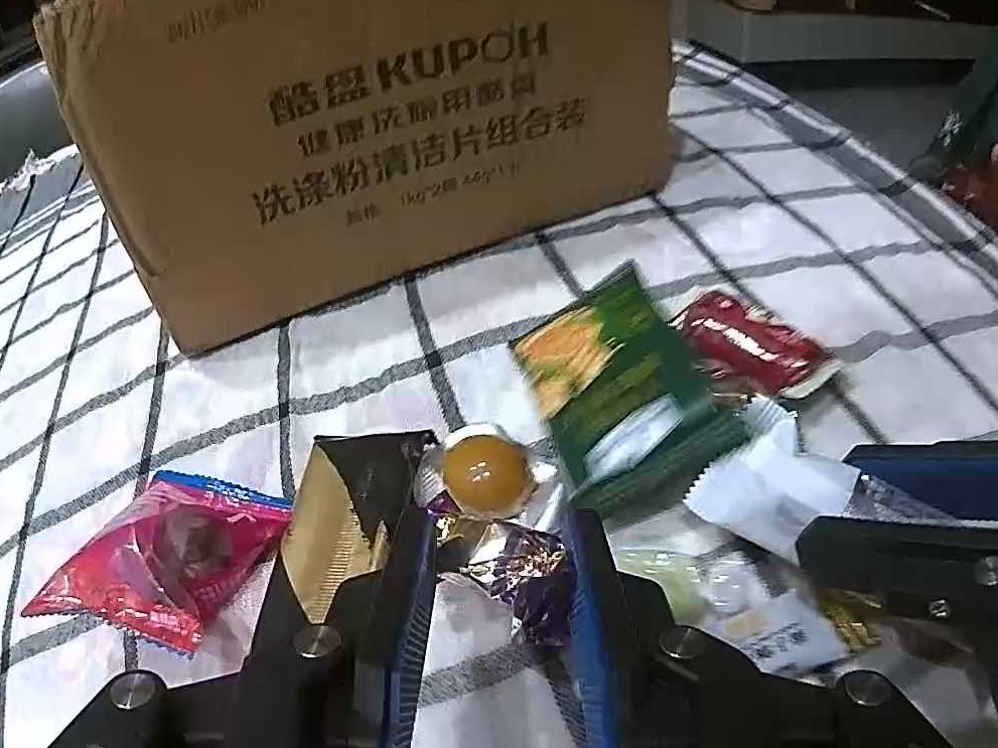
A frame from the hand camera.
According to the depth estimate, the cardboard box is 0.189 metres from the camera.
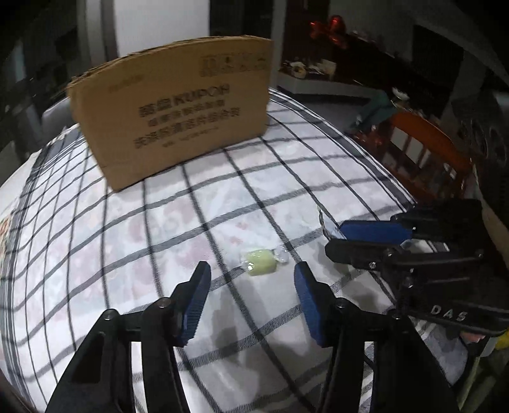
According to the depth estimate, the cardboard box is 0.160 metres from the camera.
